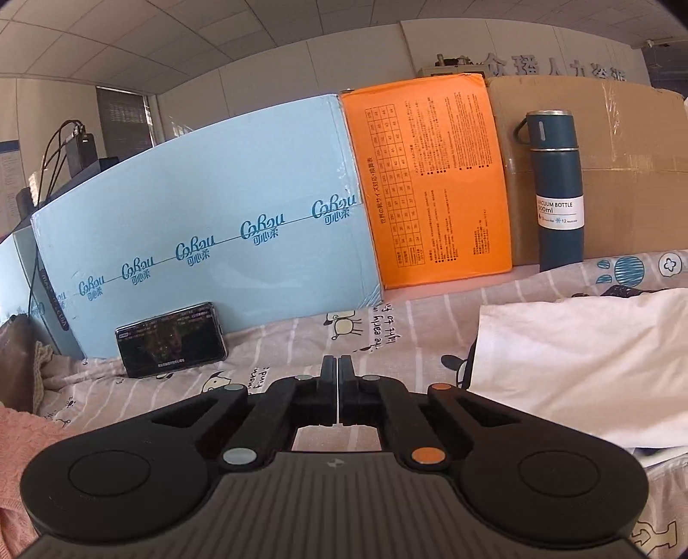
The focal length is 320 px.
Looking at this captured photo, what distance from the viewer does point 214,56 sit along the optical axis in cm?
293.2

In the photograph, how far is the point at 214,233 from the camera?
1.178 ft

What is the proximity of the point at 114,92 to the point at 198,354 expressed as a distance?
4.104 m

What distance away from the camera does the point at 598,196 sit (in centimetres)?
33.7

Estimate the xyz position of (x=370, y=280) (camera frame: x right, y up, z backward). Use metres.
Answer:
(0.049, 0.008, -0.410)

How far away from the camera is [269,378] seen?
0.921ft

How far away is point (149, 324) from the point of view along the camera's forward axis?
0.375 meters

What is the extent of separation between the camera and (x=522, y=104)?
0.326m

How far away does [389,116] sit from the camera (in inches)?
14.68

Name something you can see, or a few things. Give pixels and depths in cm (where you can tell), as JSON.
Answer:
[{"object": "patterned bedsheet", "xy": [300, 369]}, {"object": "phone", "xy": [171, 339], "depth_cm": 37.3}, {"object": "dark blue vacuum bottle", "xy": [557, 189], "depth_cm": 29.6}, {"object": "folded white garment", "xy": [580, 357], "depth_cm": 19.8}, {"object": "orange box", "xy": [430, 181], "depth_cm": 39.6}]

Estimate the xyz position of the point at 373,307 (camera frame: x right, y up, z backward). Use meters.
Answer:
(0.050, -0.026, -0.389)

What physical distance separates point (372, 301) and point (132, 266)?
0.319m

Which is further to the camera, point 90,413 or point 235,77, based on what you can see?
point 235,77

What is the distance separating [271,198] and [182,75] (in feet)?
13.940

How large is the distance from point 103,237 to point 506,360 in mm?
467

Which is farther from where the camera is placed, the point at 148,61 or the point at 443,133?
the point at 148,61

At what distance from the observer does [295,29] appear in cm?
279.4

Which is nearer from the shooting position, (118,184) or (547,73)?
(118,184)
